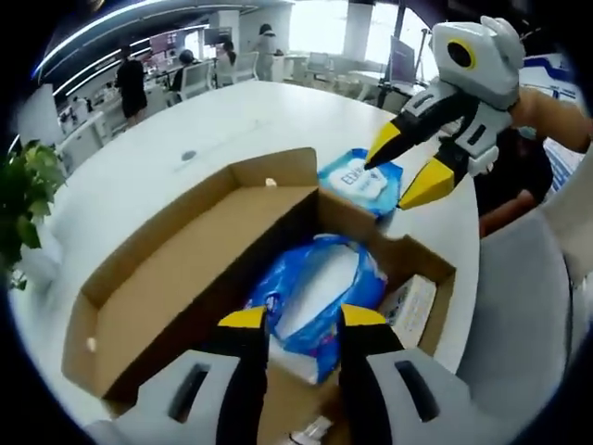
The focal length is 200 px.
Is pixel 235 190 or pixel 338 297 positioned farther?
pixel 235 190

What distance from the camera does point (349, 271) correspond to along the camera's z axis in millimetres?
163

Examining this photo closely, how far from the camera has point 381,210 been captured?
243mm

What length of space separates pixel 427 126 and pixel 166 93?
313.5 cm

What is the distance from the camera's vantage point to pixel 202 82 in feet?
5.993

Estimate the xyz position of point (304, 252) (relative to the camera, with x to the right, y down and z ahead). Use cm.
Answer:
(0.0, 2.8, 16.8)

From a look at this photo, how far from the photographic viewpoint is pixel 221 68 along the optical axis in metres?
2.077

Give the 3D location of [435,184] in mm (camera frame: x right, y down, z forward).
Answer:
(90, -25, 112)

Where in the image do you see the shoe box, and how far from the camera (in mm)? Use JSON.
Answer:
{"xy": [176, 278], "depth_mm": 131}

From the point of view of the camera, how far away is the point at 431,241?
0.851ft

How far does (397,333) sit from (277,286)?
0.103 m

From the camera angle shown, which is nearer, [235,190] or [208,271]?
[208,271]

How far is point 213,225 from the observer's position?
19.4cm

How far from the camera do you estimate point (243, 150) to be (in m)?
0.375

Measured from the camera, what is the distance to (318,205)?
0.189 metres

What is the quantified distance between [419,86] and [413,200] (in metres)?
1.930

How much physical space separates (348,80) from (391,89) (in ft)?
5.932
